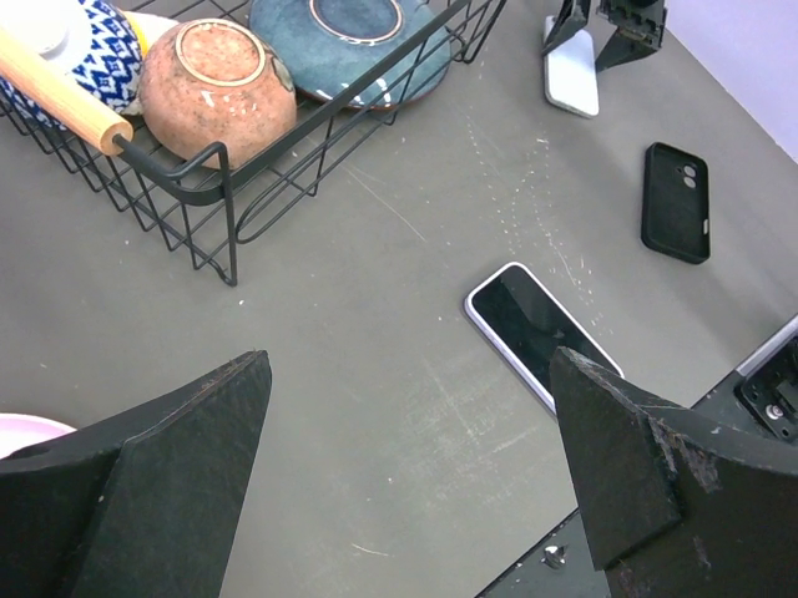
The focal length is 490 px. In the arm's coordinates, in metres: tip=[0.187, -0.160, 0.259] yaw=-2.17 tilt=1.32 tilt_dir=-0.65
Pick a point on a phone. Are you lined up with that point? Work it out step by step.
Phone: at (514, 310)
Where the gripper would land, going straight down: (341, 463)
Gap right in the picture: about 0.145 m
Gap up in the picture: about 0.134 m
Picture right, in the arm's axes = (cos(yaw), sin(yaw)) = (cos(-2.17), sin(-2.17)) = (-0.564, -0.826)
Picture up, in the arm's axes = (-sin(yaw), cos(yaw)) = (0.826, -0.564)
Move = gap right * picture right + gap up * picture up = 0.145 * (-0.564, -0.826) + 0.134 * (0.826, -0.564) = (0.029, -0.195) m
Target = tip + move = (0.187, -0.160) + (0.029, -0.195) = (0.216, -0.355) m
Length of the move = sqrt(0.029^2 + (-0.195)^2) = 0.197 m
Lined up (within 0.02 m)? 0.197 >= 0.02, so no
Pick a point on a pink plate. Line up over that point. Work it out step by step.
Pink plate: at (20, 430)
Where the gripper would land, going straight down: (341, 463)
Gap right in the picture: about -0.210 m
Gap up in the picture: about 0.009 m
Picture right, in the arm's axes = (cos(yaw), sin(yaw)) = (cos(-2.17), sin(-2.17)) = (-0.564, -0.826)
Picture up, in the arm's axes = (-sin(yaw), cos(yaw)) = (0.826, -0.564)
Move = gap right * picture right + gap up * picture up = -0.210 * (-0.564, -0.826) + 0.009 * (0.826, -0.564) = (0.126, 0.168) m
Target = tip + move = (0.187, -0.160) + (0.126, 0.168) = (0.313, 0.008) m
Length of the move = sqrt(0.126^2 + 0.168^2) = 0.210 m
Already lined up (within 0.02 m)? 0.210 >= 0.02, so no
